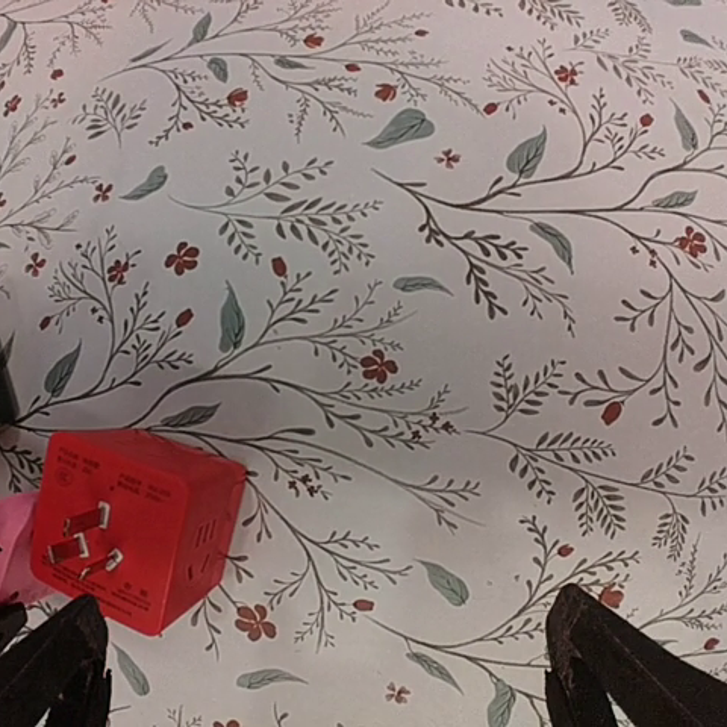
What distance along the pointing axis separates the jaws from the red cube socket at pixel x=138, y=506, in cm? Roughly 6.0 cm.
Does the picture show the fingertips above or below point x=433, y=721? The fingertips appear above point x=433, y=721 in the picture.
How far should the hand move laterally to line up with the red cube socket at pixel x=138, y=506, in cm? 6.0 cm left, roughly.
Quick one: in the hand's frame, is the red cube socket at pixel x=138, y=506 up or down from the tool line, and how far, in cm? It's 2.2 cm down.
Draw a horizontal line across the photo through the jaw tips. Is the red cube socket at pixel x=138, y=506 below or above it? The red cube socket at pixel x=138, y=506 appears above the jaw tips in the photo.
